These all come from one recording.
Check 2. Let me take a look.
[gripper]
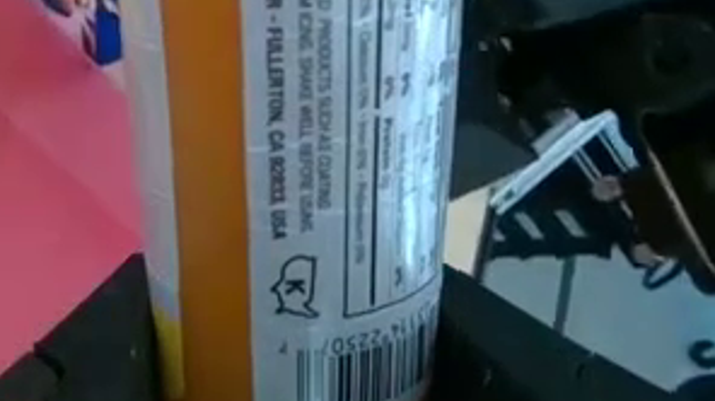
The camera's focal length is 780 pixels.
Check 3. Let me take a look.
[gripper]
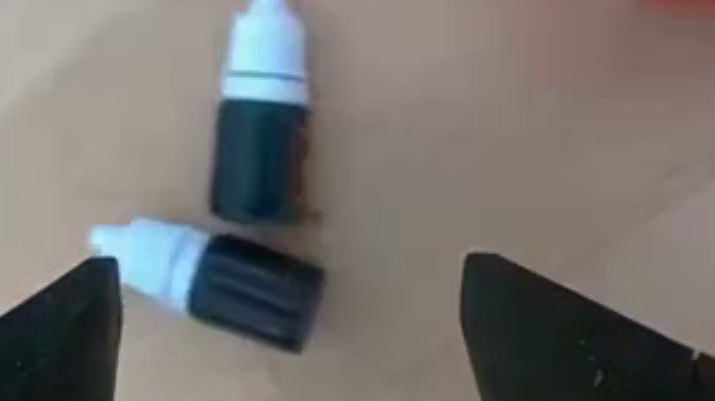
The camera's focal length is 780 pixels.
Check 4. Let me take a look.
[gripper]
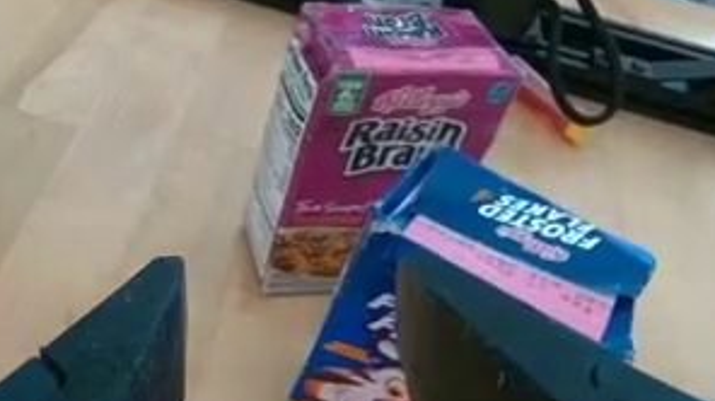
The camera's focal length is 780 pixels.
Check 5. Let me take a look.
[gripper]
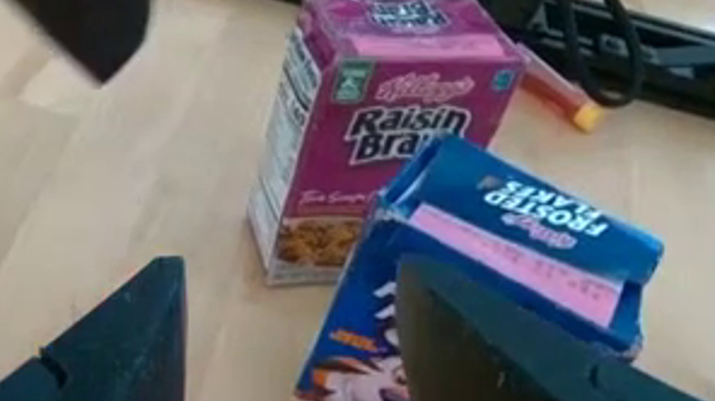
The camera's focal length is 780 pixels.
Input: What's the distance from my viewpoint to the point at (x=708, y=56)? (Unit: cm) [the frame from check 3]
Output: 15.7
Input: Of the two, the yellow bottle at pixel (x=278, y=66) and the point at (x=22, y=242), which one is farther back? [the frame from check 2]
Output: point at (x=22, y=242)
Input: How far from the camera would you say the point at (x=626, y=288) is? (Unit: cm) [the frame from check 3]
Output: 16.0
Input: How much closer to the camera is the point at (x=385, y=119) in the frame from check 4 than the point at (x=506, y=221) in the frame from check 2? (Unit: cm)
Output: 60.7
